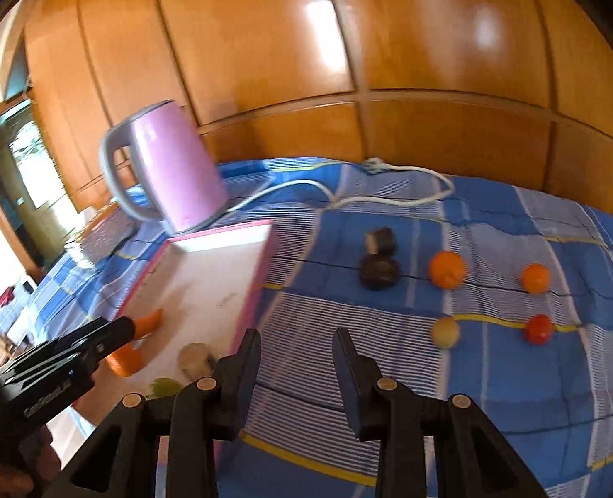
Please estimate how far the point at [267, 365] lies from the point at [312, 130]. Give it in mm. 433
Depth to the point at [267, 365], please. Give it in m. 0.201
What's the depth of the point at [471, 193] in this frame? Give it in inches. 13.6
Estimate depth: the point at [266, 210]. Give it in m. 0.390
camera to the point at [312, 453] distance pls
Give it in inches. 5.3
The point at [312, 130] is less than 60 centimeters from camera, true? yes
